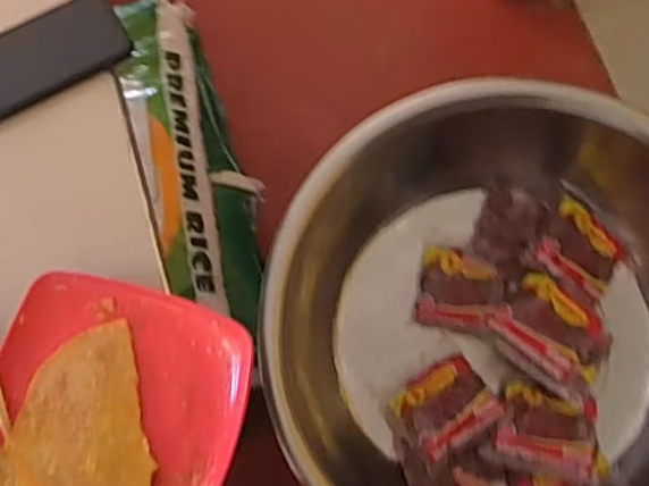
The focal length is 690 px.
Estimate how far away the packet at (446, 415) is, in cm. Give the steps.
Endpoints: (393, 440), (475, 372)
Real span ≈ 14.2 cm
Apparent span = √((475 − 393)² + (440 − 372)²) = 107 px
Distance = focal length × real span ÷ apparent span = 690 × 14.2 ÷ 107 = 91.6 cm
